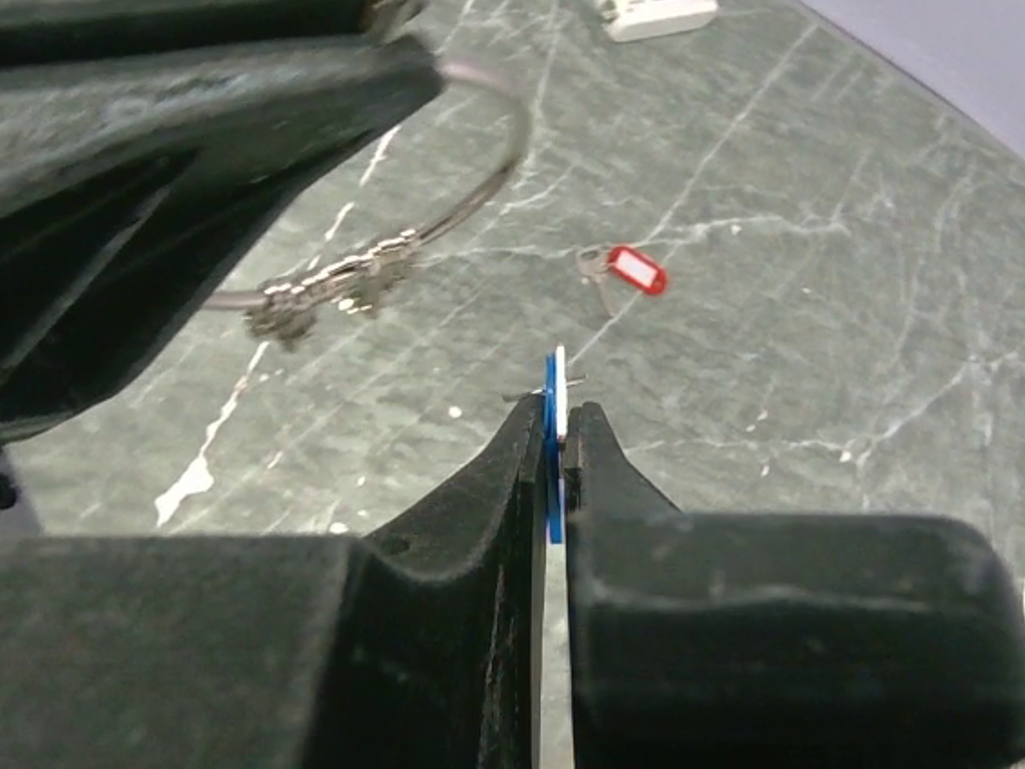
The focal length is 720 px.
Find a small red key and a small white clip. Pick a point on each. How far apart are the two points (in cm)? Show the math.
Small red key: pixel (628, 262), depth ≈ 51.3 cm
Small white clip: pixel (673, 2), depth ≈ 57.0 cm
Offset in the image plane ≈ 21.7 cm
Depth offset = 57.0 − 51.3 = 5.7 cm
Total distance = √(offset in the image plane² + depth offset²) = √(21.7² + 5.7²) = 22.4 cm
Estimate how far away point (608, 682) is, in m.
0.030
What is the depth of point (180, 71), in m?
0.078
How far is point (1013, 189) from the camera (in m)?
0.711
